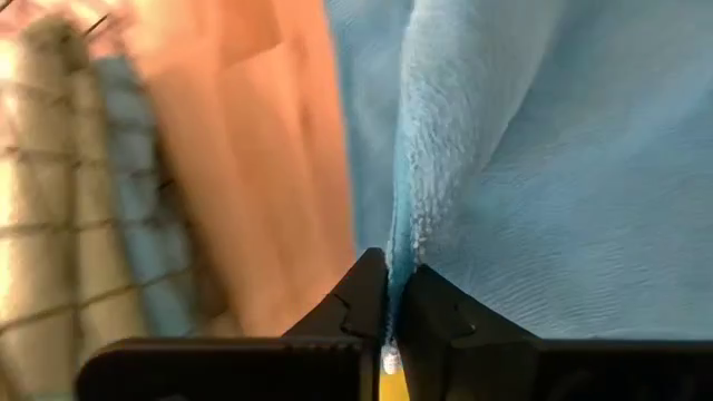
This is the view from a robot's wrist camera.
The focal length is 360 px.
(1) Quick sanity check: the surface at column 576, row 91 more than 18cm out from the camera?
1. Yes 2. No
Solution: 2
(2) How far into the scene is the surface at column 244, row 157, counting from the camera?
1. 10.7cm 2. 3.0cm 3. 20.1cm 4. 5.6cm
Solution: 3
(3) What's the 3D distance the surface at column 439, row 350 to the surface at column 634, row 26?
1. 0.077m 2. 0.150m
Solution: 2
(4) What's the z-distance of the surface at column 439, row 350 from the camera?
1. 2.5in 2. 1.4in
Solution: 1
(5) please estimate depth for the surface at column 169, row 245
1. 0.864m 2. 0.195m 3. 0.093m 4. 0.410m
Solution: 2
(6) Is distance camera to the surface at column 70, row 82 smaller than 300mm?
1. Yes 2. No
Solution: 1
